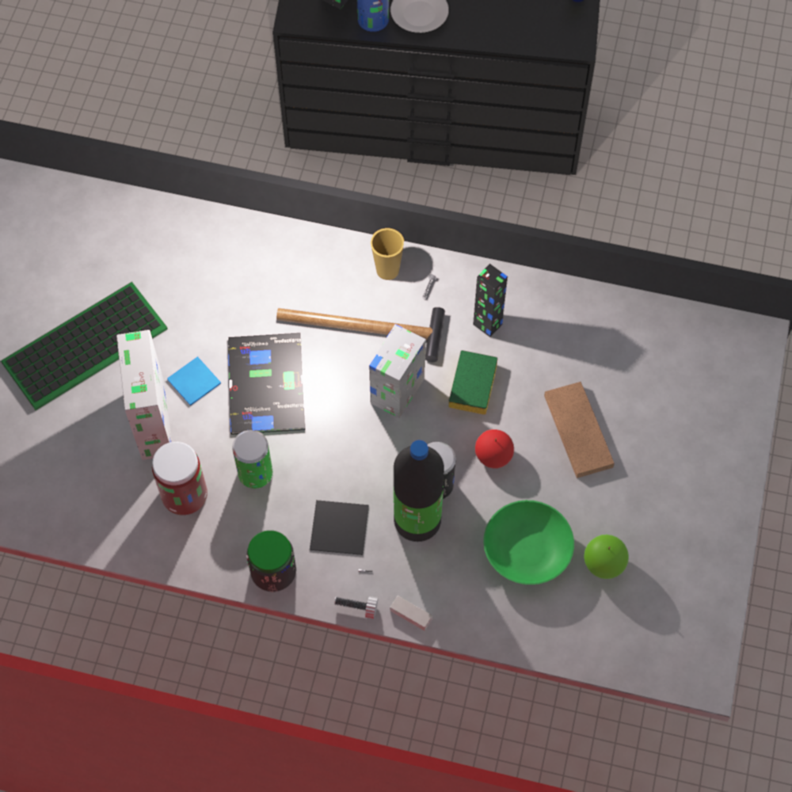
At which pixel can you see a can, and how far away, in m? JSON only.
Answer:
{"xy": [253, 458], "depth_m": 2.839}

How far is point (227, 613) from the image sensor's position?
3780 millimetres

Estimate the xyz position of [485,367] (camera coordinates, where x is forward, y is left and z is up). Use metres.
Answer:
(3.026, -0.172, 0.054)

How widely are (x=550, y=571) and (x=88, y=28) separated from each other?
8.261 ft

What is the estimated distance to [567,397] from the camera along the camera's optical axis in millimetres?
3009

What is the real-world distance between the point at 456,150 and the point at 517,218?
0.819ft

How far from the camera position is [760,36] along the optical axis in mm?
4576

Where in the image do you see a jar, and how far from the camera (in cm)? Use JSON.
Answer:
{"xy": [179, 478], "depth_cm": 279.2}

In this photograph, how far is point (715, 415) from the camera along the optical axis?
301.3cm

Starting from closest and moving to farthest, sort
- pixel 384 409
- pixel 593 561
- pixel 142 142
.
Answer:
pixel 593 561, pixel 384 409, pixel 142 142

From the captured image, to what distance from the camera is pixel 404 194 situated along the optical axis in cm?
432.8

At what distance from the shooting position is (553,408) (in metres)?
2.998

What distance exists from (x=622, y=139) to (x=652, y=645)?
78.22 inches

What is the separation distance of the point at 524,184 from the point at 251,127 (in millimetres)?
784

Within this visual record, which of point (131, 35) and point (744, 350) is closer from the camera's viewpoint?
point (744, 350)

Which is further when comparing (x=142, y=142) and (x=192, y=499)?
(x=142, y=142)

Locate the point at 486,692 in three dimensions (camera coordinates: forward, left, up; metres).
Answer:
(3.690, -0.212, -0.693)

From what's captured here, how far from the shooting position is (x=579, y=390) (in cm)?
301.6

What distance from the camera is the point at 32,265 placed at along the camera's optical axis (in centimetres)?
316.9
